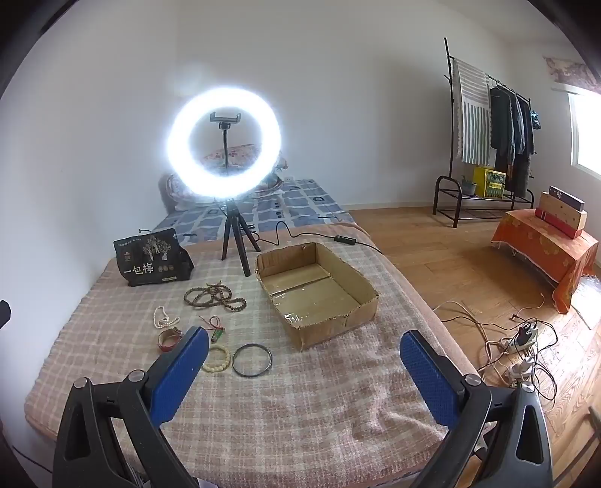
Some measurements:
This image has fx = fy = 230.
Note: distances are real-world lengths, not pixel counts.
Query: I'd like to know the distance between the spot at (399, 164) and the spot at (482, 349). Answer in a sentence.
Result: The Euclidean distance from the spot at (399, 164) to the spot at (482, 349) measures 1700 millimeters.
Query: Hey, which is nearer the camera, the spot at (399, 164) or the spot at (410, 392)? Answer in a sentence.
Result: Between the spot at (399, 164) and the spot at (410, 392), the lens is nearest to the spot at (410, 392).
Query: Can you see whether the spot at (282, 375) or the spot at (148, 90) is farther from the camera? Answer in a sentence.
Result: Depth comparison of the spot at (282, 375) and the spot at (148, 90): the farther is the spot at (148, 90).
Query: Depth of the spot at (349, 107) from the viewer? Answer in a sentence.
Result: The camera is separated from the spot at (349, 107) by 1529 millimeters.
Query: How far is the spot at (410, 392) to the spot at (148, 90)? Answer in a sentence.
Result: The real-world distance between the spot at (410, 392) and the spot at (148, 90) is approximately 1688 millimeters.
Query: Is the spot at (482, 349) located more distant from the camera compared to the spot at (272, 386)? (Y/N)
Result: Y
